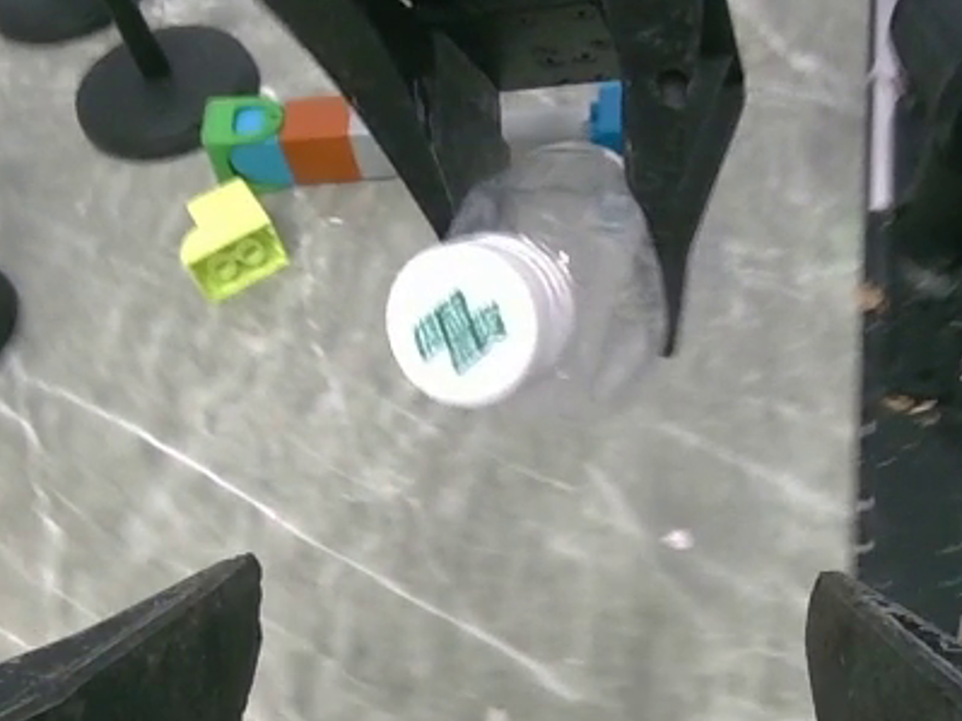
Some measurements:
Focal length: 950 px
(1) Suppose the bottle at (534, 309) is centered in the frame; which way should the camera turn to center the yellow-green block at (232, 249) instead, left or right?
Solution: left
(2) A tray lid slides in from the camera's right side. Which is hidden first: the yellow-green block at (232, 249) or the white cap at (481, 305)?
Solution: the white cap
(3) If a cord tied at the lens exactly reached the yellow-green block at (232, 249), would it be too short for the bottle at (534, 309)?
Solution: no
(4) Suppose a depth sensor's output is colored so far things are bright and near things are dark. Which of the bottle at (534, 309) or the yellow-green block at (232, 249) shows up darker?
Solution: the bottle
